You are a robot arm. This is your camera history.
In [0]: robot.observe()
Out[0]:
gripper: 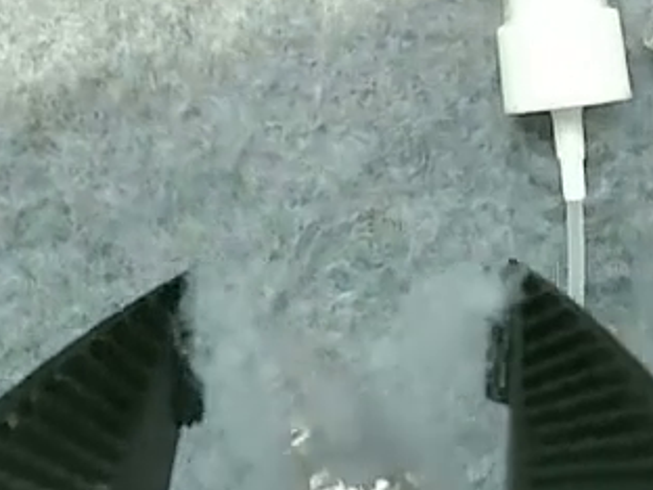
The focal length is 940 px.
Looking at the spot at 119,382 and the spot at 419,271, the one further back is the spot at 419,271.
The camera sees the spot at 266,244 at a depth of 20 centimeters.
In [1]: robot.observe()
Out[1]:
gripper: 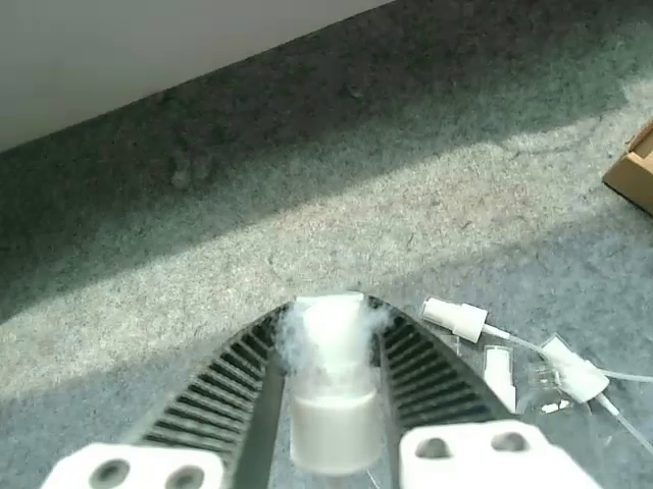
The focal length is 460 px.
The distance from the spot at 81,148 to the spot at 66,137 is 2 centimeters.
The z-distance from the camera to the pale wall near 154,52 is 37 centimeters.
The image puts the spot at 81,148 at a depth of 40 centimeters.
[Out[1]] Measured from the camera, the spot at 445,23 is 39 centimeters away.
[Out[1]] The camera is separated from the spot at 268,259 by 35 centimeters.
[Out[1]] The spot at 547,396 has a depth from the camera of 30 centimeters.
